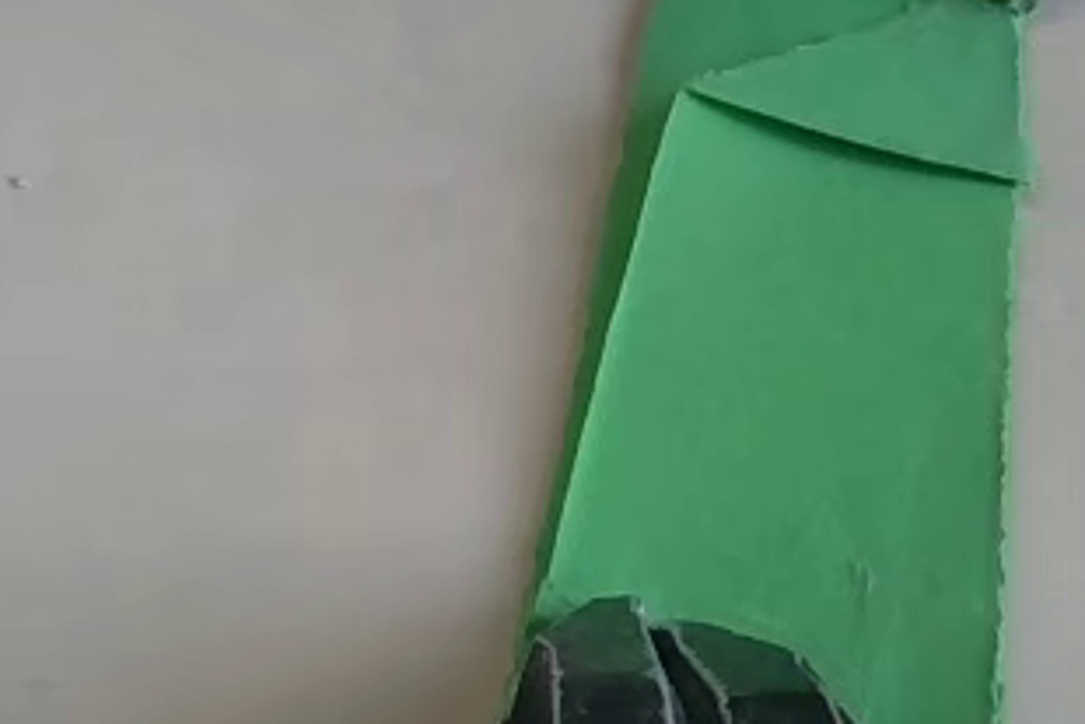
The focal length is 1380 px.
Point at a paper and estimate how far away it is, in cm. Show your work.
Location: (785, 466)
Endpoints: (597, 280), (1010, 299)
Apparent size = sqrt((1010 - 597)**2 + (299 - 280)**2) = 413 px
True size ~ 3.8 cm
Depth = focal length * true size / apparent size = 1380 * 3.8 / 413 = 12.7 cm
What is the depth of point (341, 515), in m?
0.121
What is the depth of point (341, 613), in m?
0.116
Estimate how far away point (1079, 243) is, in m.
0.131
